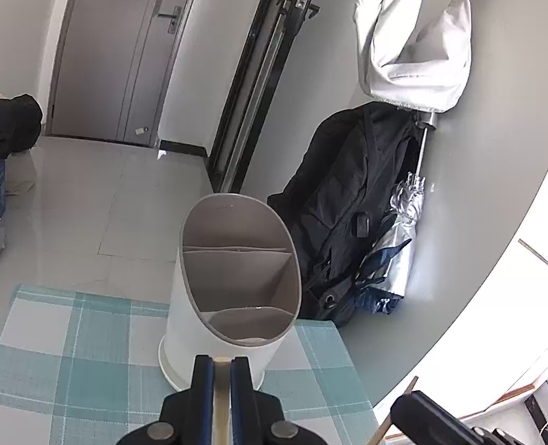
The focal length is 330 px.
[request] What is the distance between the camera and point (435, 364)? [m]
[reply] 0.468
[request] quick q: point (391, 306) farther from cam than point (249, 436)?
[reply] yes
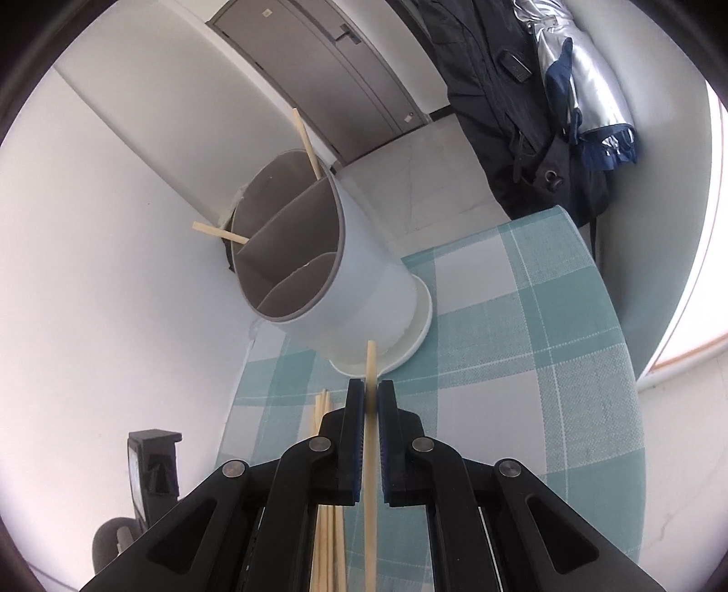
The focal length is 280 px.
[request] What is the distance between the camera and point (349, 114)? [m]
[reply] 1.880
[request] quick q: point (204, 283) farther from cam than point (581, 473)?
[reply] yes
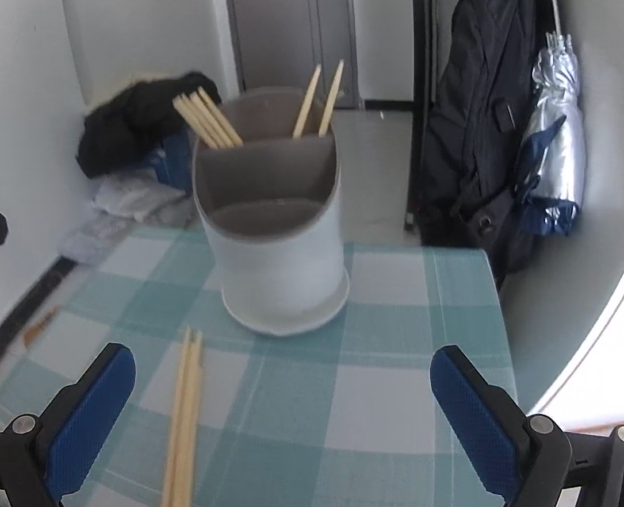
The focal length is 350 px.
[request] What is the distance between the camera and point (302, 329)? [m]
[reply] 0.281
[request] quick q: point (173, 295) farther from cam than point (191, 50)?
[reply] no
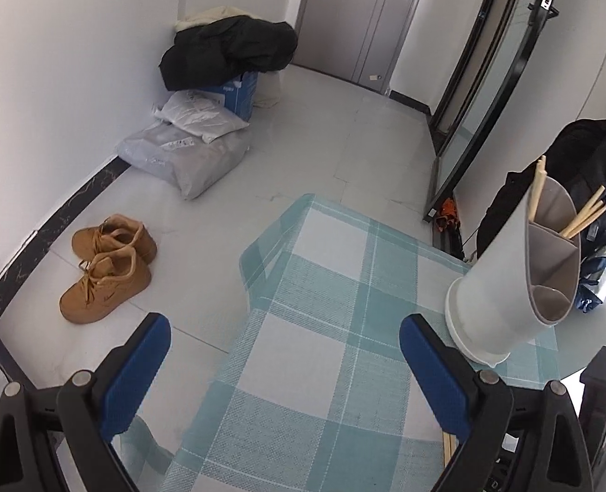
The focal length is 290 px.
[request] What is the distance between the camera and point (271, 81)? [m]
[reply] 1.317
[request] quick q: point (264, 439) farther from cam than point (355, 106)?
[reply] no
